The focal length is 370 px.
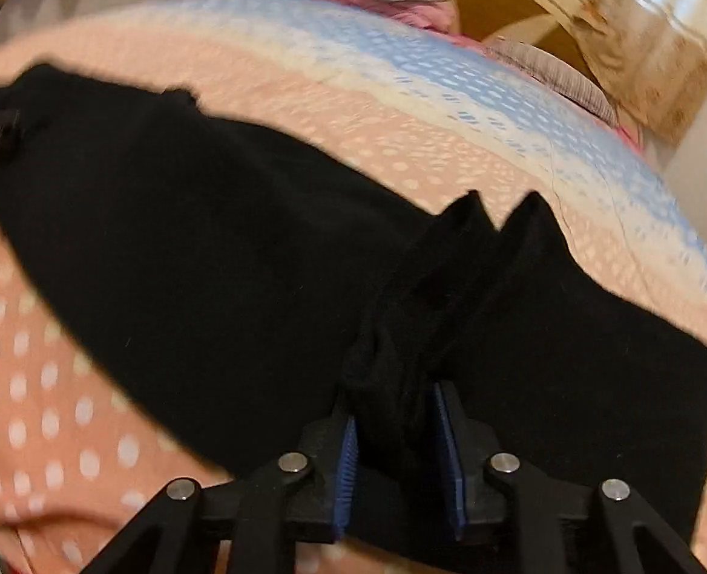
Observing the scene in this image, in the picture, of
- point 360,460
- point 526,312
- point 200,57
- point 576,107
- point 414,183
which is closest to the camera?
point 360,460

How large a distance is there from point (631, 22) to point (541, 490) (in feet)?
6.430

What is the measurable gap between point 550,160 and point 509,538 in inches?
18.95

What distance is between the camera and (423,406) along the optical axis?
111 mm

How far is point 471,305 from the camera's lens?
0.465ft

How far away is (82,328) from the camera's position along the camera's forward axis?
0.112 m

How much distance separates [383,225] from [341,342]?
0.063 meters

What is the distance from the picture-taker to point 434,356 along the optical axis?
125mm

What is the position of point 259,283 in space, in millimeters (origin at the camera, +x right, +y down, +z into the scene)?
(-35, -1, 134)

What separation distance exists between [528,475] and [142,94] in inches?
12.42

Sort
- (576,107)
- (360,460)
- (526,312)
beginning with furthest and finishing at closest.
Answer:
(576,107) > (526,312) > (360,460)

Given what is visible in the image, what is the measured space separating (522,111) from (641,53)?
1.290 m

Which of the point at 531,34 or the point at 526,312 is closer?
the point at 526,312

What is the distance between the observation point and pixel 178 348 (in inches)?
4.48

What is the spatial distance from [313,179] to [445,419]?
0.433 feet

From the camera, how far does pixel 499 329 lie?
0.140 m

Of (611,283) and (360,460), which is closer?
(360,460)

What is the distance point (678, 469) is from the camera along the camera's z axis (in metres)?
0.101

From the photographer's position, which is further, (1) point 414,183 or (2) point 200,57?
(2) point 200,57

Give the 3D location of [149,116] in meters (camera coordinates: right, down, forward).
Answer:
(-0.132, -0.107, 0.193)

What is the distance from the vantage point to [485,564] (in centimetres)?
8.7

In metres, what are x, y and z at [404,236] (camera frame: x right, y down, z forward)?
(0.022, -0.022, 0.163)

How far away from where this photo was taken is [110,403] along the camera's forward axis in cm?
10.4
